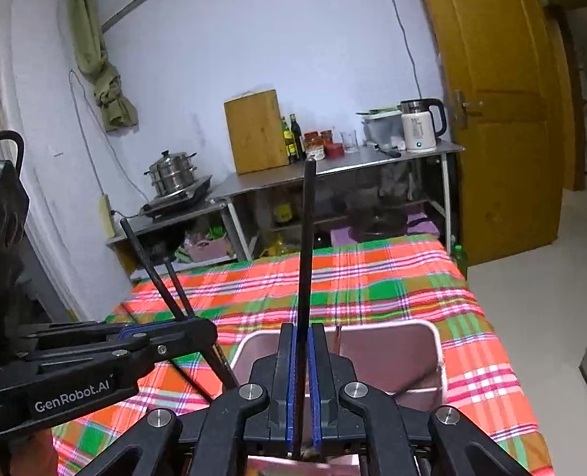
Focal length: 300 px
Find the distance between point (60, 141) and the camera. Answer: Estimated at 42.3 inches.
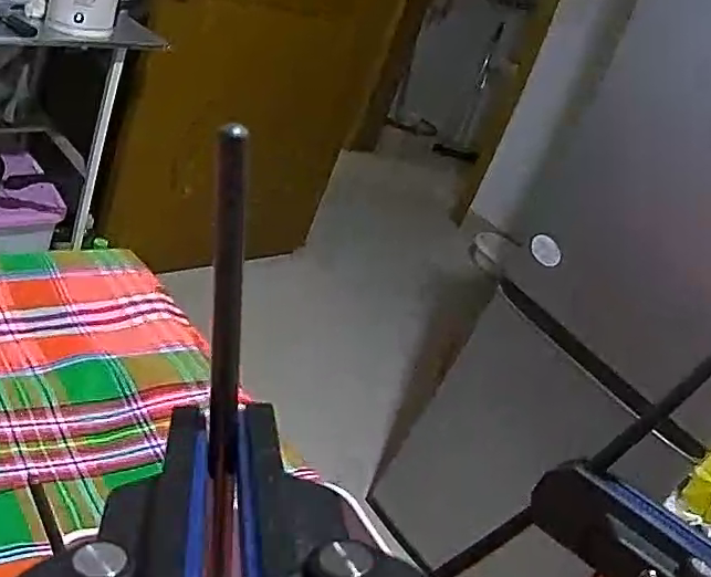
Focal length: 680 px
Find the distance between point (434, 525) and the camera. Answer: Estimated at 53.4 inches.
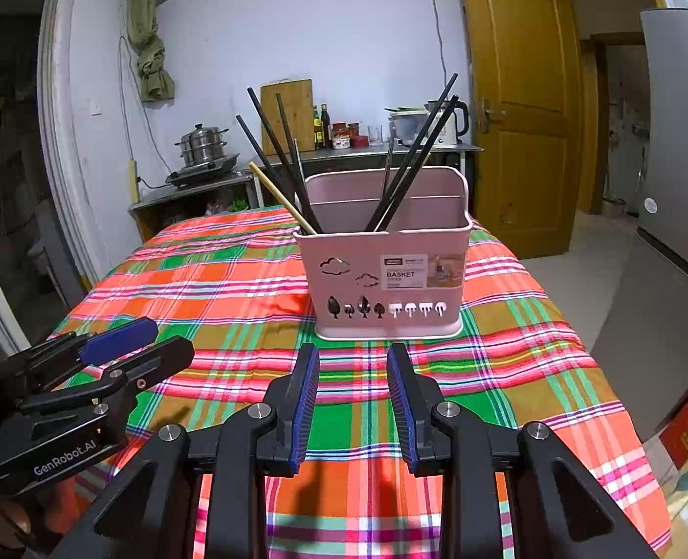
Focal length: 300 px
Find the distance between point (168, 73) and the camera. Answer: Estimated at 51.4 inches.
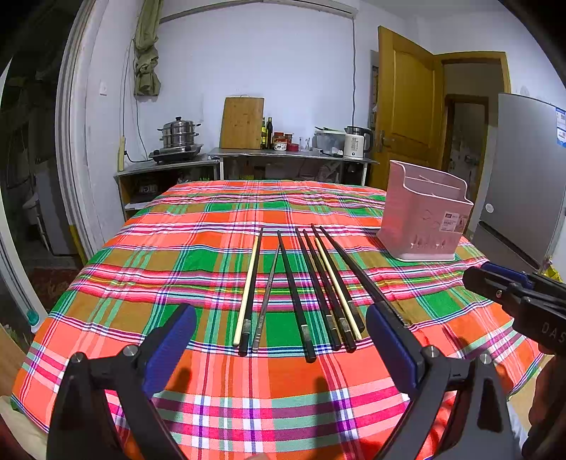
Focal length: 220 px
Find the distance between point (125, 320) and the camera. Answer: Estimated at 6.7 inches.
